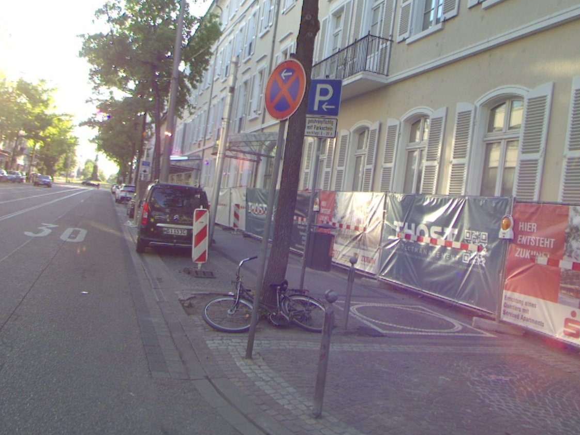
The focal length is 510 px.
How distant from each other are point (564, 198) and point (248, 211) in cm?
1409

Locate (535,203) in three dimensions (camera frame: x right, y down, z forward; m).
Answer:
(3.91, -0.22, 8.26)

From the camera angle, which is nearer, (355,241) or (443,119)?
(443,119)

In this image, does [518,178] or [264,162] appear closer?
[518,178]

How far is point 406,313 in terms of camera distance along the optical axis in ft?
28.8

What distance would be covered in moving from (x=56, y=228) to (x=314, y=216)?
8254 mm

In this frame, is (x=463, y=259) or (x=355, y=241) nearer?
(x=463, y=259)

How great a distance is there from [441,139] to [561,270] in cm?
433

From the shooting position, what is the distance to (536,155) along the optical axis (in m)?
8.34

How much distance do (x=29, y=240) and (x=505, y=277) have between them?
10.5 meters

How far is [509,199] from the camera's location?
30.1 ft

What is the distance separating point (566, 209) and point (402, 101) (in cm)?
558

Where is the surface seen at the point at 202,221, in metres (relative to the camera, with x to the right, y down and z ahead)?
(-1.78, 0.07, 10.23)

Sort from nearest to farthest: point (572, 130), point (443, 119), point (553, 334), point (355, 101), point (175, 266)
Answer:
point (553, 334) < point (572, 130) < point (443, 119) < point (175, 266) < point (355, 101)

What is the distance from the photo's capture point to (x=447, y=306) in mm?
9829

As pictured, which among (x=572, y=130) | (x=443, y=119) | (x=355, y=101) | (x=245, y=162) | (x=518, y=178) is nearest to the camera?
(x=572, y=130)

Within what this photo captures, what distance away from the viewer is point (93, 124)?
5593 centimetres

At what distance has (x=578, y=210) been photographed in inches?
290

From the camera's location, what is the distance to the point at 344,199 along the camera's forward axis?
12.9 metres

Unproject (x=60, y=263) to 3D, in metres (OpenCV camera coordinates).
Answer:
(-4.41, 0.85, 9.74)

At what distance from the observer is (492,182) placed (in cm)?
962

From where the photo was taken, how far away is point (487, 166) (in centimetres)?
974

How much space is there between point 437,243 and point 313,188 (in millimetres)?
8178
